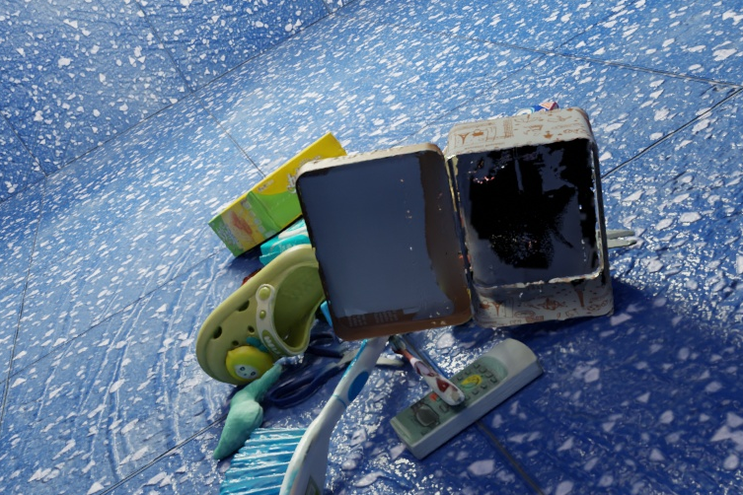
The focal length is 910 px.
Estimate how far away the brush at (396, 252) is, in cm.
95.5
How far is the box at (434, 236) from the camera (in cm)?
80.7
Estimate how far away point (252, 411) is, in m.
0.901
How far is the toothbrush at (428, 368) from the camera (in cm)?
81.9
